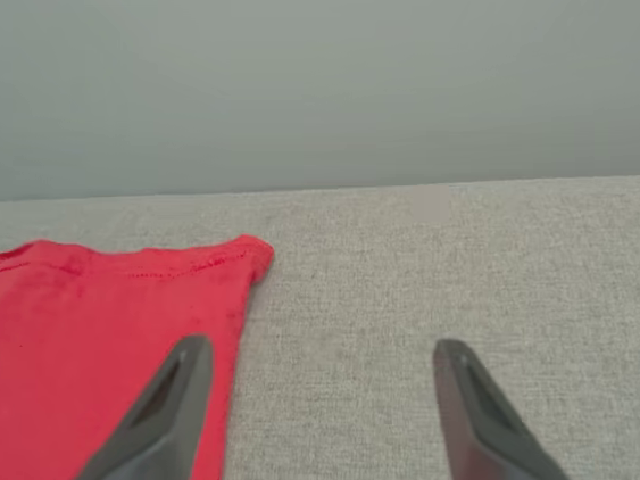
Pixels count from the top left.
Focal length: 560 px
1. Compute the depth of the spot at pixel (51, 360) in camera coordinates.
259 millimetres.
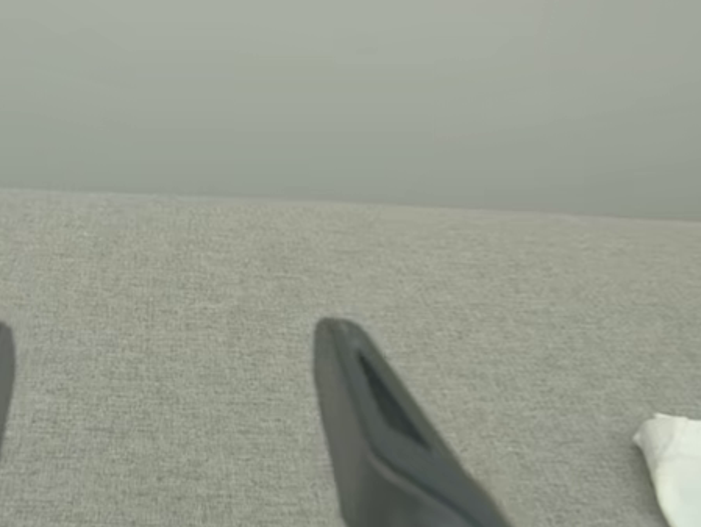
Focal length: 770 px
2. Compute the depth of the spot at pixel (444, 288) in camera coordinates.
382 millimetres.
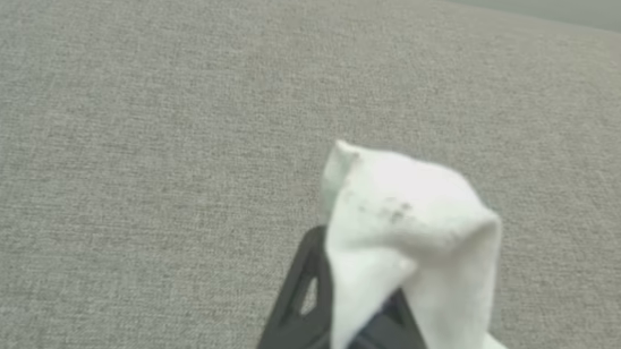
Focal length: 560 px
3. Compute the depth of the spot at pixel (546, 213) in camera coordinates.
238 millimetres.
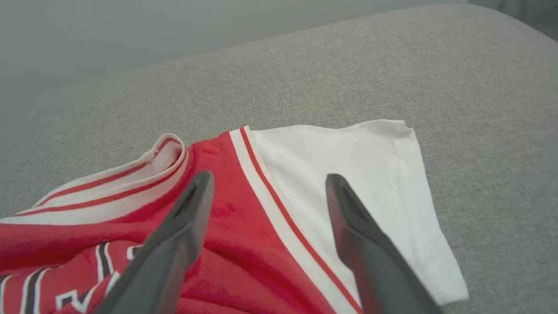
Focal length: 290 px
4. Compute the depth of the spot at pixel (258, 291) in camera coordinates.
131 millimetres.
